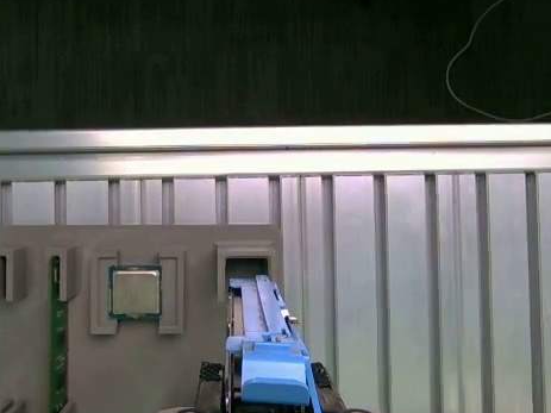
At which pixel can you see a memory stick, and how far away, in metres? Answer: [56, 348], 0.312 meters
